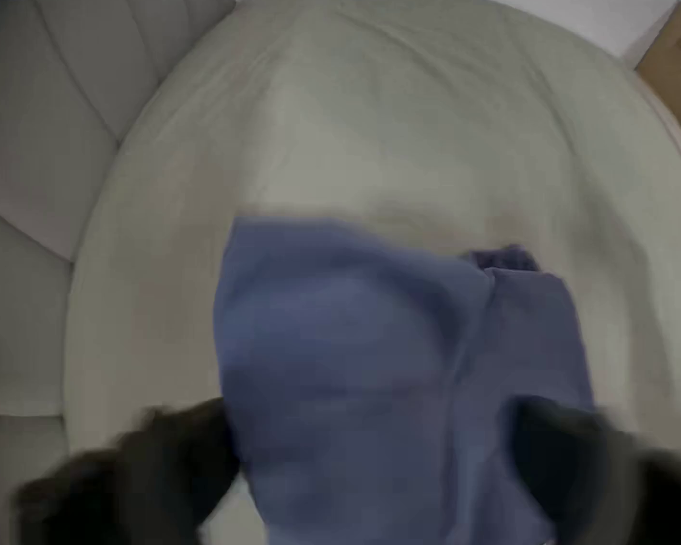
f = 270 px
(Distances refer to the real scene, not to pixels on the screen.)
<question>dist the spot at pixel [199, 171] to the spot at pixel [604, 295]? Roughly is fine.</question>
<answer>36 cm</answer>
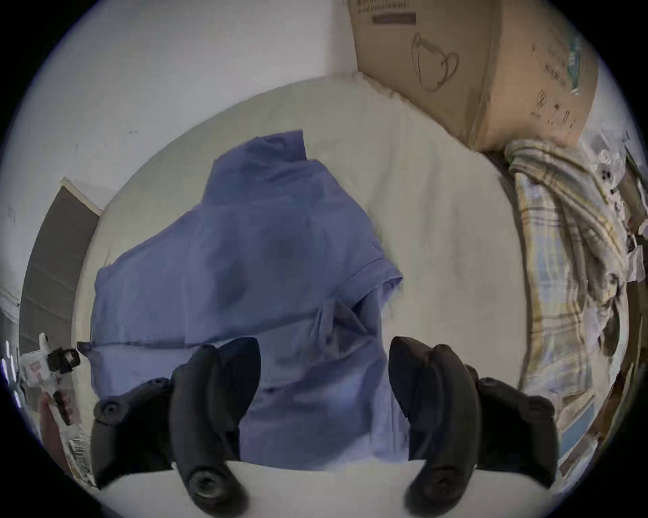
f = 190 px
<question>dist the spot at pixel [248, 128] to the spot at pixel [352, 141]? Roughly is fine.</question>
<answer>26 cm</answer>
